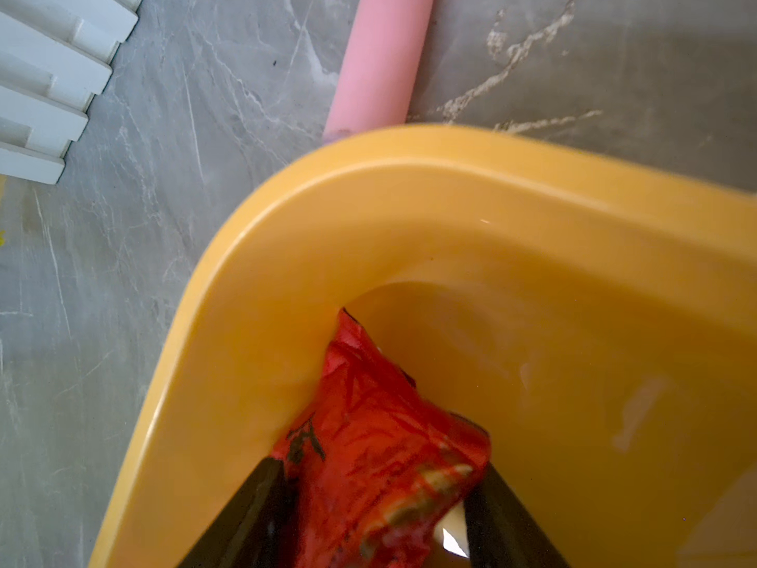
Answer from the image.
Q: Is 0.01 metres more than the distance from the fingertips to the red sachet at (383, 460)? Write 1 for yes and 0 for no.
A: 0
